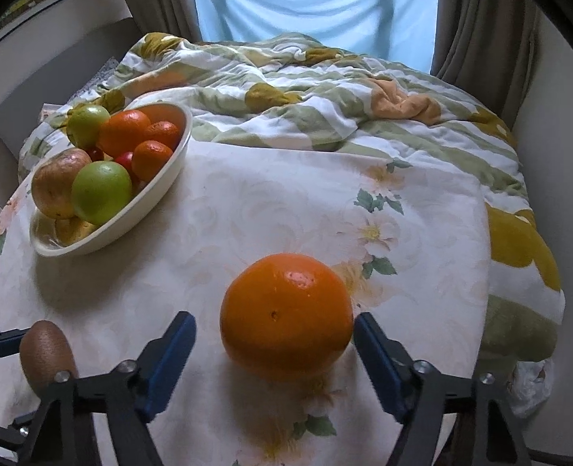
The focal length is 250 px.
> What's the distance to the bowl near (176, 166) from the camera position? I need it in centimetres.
16.8 centimetres or so.
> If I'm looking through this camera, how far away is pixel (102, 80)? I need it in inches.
I'd estimate 33.7 inches.
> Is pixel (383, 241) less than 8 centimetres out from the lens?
No.
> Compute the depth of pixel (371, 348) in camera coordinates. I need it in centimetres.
Close to 8.6 centimetres.
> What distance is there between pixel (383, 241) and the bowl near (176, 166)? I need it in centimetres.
The distance is about 15.5 centimetres.
